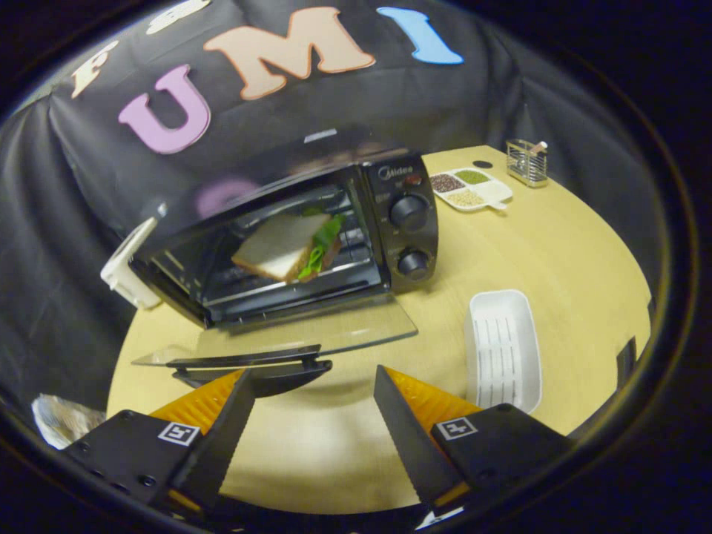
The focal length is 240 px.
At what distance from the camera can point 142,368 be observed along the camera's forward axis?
0.298 meters

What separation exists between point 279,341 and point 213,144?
0.620 metres

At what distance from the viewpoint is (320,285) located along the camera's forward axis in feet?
1.002

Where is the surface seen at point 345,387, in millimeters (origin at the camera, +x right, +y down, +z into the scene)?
(-6, 152, 239)

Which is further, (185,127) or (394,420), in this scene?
(185,127)

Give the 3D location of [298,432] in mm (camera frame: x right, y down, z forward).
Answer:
(-54, 208, 202)

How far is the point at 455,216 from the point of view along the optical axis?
1.367 feet

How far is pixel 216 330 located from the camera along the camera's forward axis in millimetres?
299

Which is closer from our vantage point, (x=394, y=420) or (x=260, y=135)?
(x=394, y=420)

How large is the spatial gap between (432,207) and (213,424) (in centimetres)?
24.5

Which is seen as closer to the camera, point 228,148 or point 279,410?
point 279,410

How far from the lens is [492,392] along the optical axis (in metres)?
0.187

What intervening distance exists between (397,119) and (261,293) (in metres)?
0.618

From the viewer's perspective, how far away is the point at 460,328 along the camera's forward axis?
0.263m

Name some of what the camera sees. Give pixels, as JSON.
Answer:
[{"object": "door handle", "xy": [282, 378]}]

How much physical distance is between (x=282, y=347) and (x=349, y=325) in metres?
0.097

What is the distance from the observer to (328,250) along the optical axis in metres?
0.276

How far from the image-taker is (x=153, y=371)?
29.0cm
